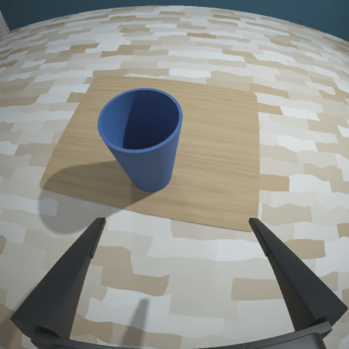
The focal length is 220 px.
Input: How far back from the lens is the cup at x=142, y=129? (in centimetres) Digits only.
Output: 25.2
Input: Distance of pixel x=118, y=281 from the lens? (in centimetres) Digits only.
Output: 23.0
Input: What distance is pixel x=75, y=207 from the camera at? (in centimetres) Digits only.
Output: 27.0
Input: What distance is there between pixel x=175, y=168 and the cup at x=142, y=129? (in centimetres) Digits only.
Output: 7.1
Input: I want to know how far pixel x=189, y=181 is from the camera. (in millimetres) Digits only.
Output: 284
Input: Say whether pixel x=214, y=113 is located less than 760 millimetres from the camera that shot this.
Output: yes
